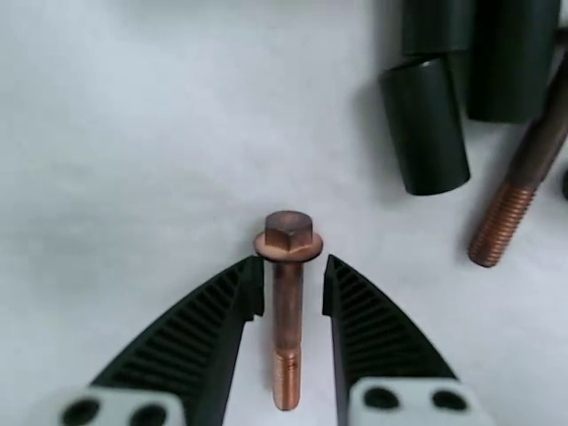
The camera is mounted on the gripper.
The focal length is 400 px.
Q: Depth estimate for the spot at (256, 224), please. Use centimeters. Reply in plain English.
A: The spot at (256, 224) has a depth from the camera of 13.2 centimeters.
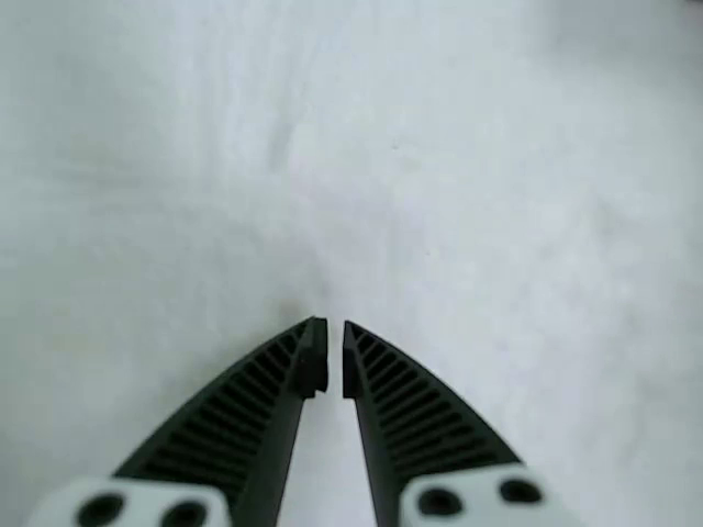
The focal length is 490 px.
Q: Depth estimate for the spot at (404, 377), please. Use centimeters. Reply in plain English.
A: The spot at (404, 377) has a depth from the camera of 10.7 centimeters.
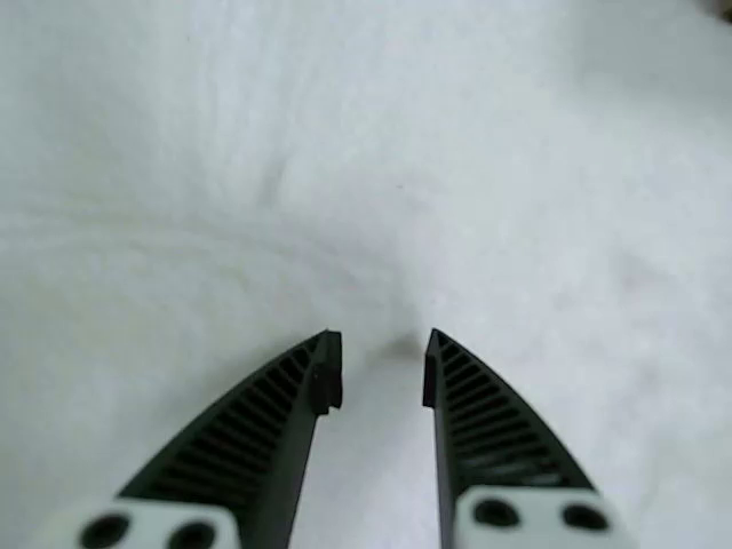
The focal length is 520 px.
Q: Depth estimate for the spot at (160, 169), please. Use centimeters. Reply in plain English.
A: The spot at (160, 169) has a depth from the camera of 13.3 centimeters.
